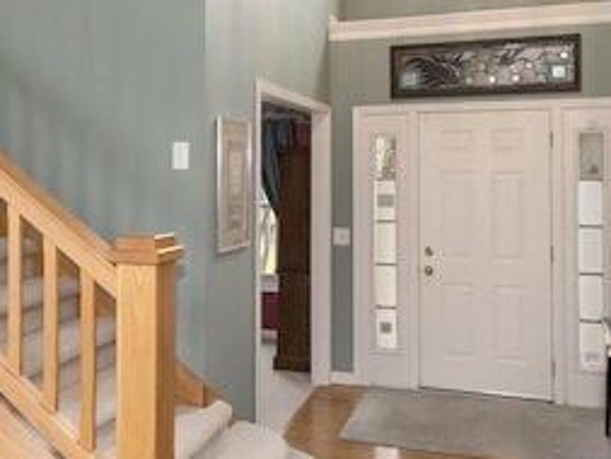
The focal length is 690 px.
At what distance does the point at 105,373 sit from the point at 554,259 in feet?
11.0

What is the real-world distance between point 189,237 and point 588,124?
3.14 m

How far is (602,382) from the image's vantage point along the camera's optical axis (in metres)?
4.99

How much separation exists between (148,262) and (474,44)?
3905 mm

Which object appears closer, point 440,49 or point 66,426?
point 66,426

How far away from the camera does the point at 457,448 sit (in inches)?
168

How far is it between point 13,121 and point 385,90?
2.81 meters

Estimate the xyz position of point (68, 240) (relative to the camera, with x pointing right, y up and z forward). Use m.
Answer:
(-0.70, -0.03, 2.03)

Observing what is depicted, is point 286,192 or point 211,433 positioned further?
point 286,192

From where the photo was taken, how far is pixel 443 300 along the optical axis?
17.4ft

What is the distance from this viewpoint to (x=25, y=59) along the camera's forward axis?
3592 mm

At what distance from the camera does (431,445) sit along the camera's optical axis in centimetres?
429

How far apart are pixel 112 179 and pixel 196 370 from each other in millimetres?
1047

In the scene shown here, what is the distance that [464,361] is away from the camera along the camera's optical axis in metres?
5.29

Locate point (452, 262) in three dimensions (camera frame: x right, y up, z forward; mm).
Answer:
(1114, -231, 5266)

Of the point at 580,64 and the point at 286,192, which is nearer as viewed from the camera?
the point at 580,64

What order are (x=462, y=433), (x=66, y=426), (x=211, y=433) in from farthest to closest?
(x=462, y=433) > (x=211, y=433) > (x=66, y=426)

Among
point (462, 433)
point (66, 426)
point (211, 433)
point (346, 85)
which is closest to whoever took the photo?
point (66, 426)

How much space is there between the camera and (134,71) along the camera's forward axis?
339 cm

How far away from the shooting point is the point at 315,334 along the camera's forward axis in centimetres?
549

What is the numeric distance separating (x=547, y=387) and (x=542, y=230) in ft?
3.72

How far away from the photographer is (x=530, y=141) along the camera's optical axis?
5.04m

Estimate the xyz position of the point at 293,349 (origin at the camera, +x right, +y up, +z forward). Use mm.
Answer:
(-107, -993, 5896)
